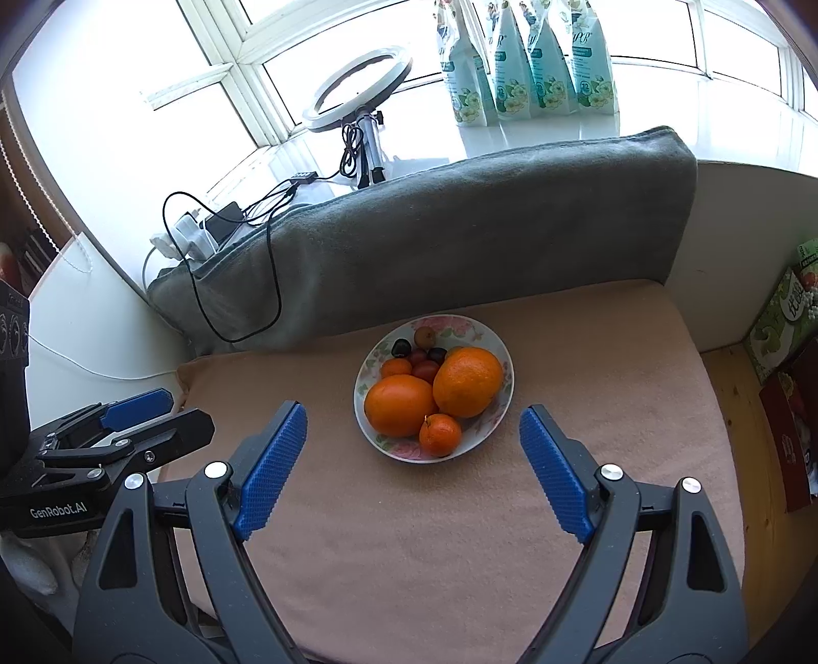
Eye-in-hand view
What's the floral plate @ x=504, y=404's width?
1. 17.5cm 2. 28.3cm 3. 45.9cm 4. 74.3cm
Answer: 1.
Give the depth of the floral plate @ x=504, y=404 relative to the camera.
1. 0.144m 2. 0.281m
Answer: 2.
